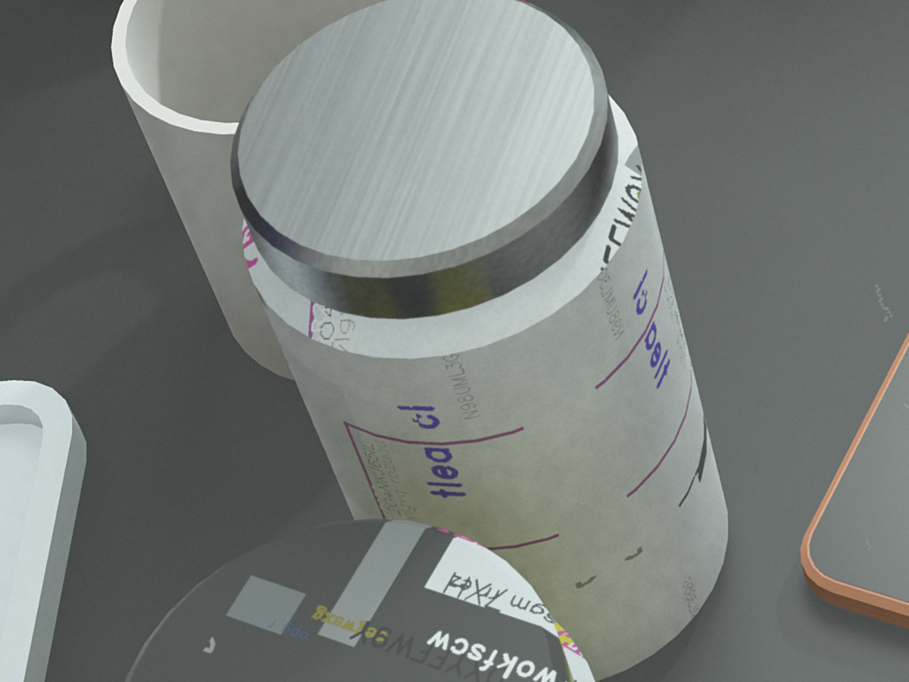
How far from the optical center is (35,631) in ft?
1.896

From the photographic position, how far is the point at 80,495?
0.610 m

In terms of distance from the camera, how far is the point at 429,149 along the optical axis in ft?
1.528

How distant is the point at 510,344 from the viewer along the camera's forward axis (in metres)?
0.464

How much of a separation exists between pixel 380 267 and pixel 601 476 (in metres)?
0.071

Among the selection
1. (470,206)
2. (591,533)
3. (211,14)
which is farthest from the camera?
(211,14)

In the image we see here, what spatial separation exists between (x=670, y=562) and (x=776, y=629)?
0.033m

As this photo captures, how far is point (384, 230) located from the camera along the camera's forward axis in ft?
1.497

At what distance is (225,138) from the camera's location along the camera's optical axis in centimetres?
55.2

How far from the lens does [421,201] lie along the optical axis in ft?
1.505

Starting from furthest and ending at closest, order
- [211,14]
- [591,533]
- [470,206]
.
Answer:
1. [211,14]
2. [591,533]
3. [470,206]

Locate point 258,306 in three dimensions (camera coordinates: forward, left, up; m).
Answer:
(0.599, 0.043, 0.008)

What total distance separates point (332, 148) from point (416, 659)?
89 mm

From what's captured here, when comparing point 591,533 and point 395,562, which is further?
point 591,533

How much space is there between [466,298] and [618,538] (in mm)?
77

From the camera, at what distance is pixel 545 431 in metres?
0.483

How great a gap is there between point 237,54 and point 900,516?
184mm

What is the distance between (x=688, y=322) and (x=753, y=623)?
81 millimetres

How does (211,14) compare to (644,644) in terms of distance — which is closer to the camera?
(644,644)

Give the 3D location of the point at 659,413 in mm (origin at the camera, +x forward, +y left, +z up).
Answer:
(504, -38, -13)

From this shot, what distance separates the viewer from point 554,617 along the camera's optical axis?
525 mm

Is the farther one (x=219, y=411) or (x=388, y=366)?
(x=219, y=411)

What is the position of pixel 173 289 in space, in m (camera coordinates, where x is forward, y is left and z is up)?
(0.644, 0.066, 0.012)
